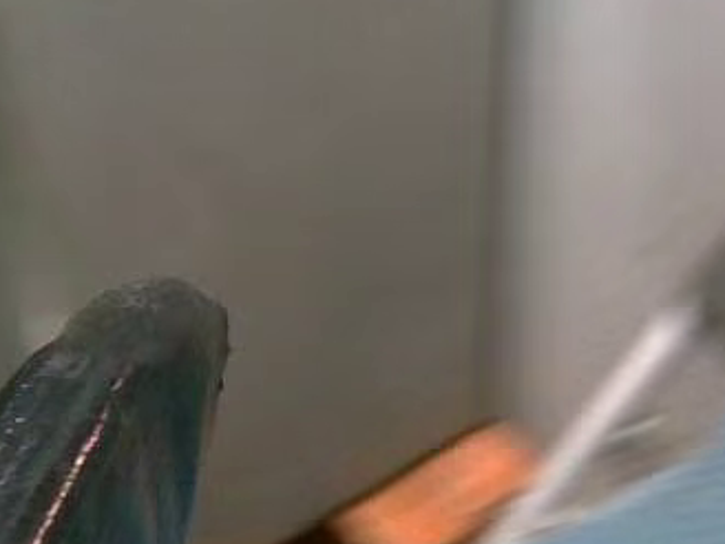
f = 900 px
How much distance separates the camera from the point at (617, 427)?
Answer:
I'd estimate 0.532 metres.
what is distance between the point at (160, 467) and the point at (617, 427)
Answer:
About 0.490 metres apart.
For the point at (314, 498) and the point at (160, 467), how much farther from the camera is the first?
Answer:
Roughly 0.787 metres.
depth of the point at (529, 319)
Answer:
Roughly 0.876 metres.
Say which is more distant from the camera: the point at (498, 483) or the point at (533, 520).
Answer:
It's the point at (498, 483).
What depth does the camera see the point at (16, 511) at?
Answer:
I'd say 0.062 metres.
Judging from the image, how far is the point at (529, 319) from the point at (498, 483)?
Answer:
Approximately 0.177 metres.
